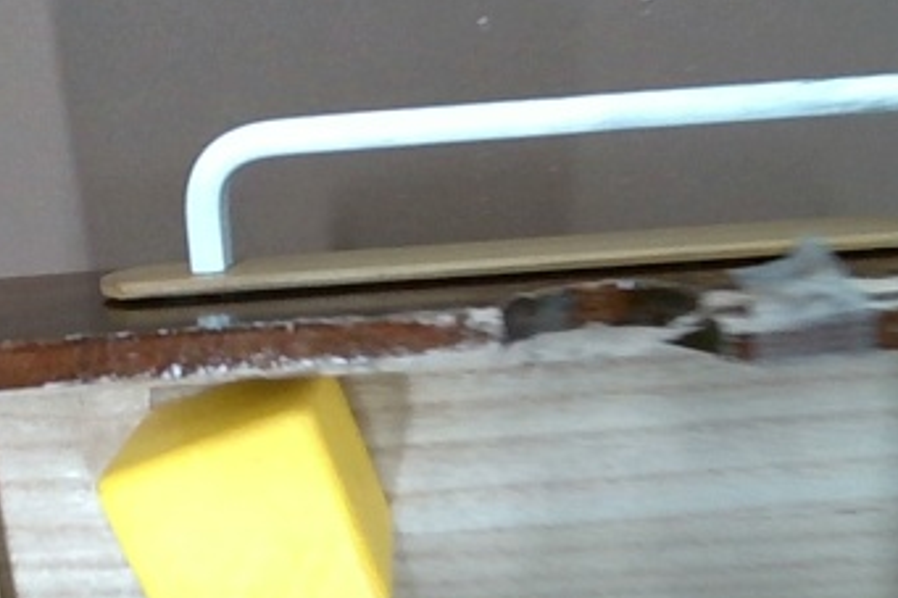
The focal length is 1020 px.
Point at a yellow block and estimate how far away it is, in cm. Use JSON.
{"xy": [240, 499], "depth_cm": 20.4}
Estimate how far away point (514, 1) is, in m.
0.325
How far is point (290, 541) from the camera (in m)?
0.206
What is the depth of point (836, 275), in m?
0.176
